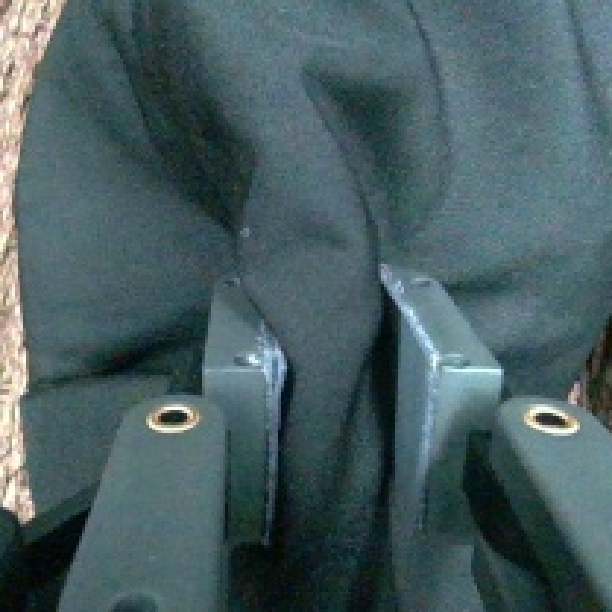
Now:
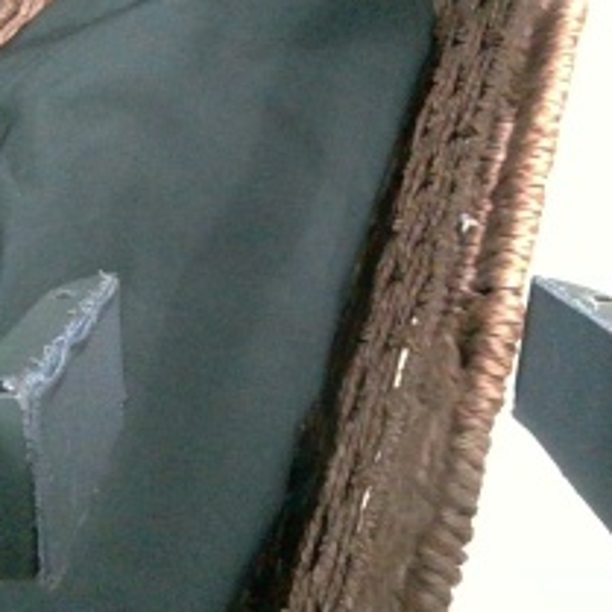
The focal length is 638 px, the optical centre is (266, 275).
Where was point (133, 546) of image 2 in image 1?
out of view
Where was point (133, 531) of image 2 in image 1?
out of view
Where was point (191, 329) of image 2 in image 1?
hidden
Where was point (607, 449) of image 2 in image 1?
on the gripper
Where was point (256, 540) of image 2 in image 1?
out of view
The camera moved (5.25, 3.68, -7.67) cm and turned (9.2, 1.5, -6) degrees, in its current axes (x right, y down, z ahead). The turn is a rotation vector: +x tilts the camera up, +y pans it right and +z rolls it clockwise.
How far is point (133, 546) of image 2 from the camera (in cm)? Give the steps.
Same point in image 1: out of view, so can't triangulate
Depth ≈ 18.9 cm
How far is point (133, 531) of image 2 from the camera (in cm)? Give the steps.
Same point in image 1: out of view, so can't triangulate
Depth ≈ 19.0 cm
